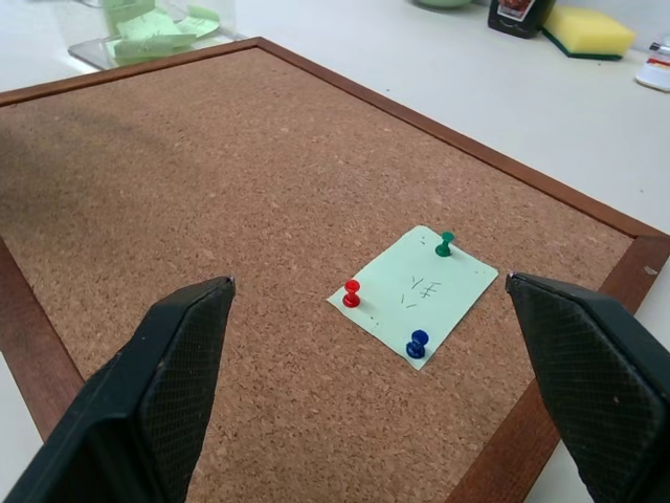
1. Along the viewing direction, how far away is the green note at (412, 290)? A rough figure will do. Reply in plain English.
The z-distance from the camera to the green note at (412, 290) is 0.19 m.
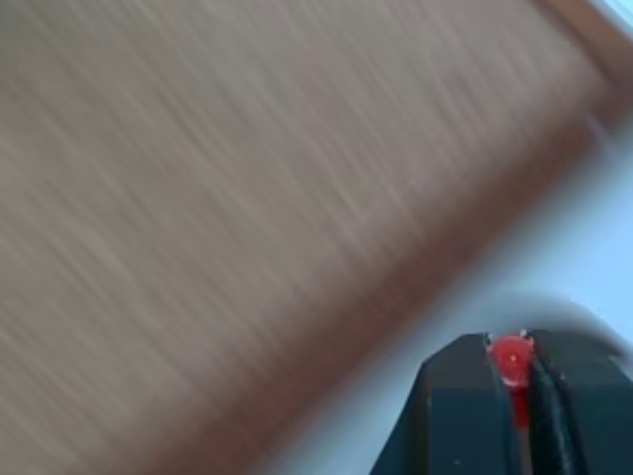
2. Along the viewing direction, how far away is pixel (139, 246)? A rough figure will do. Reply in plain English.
The z-distance from the camera to pixel (139, 246) is 0.16 m.
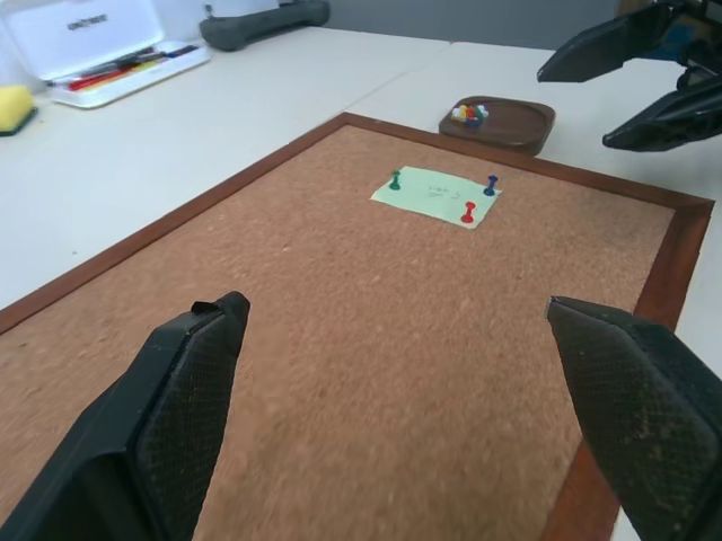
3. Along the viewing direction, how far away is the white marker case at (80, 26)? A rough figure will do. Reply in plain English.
The z-distance from the camera to the white marker case at (80, 26) is 0.58 m.
